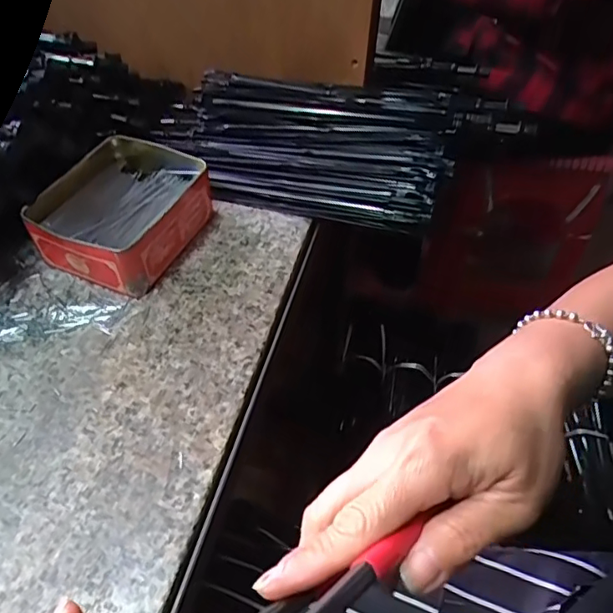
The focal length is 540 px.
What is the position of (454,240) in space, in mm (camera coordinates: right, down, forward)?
(315, -141, 1142)

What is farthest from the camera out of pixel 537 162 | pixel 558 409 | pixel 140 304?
pixel 537 162

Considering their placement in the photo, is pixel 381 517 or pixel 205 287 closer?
pixel 381 517

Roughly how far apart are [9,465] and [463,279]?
1138 millimetres

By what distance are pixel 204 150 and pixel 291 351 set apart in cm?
48.6

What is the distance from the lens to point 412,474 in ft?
0.663

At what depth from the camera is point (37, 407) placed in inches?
13.49

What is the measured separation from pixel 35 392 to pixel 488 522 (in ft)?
0.941

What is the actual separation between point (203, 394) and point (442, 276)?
1.004 m

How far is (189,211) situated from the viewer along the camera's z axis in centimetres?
42.9

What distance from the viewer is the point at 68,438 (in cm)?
32.9

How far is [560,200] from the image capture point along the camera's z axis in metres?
1.099

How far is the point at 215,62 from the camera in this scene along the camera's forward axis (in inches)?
23.65

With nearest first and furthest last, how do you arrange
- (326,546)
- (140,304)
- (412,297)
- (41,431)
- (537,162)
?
1. (326,546)
2. (41,431)
3. (140,304)
4. (537,162)
5. (412,297)

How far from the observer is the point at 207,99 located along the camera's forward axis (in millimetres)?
521

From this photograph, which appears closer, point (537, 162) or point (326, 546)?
point (326, 546)

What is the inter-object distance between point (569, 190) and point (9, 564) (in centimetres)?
109.2

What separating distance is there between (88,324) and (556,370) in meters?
0.305

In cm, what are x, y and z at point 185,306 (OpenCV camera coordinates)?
(-8.9, 0.0, 39.7)

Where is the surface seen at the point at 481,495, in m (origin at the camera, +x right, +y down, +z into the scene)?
(0.068, 0.073, 0.208)

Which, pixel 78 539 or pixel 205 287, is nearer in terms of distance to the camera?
pixel 78 539

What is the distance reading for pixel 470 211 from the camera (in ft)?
3.448

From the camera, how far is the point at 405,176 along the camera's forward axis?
442mm
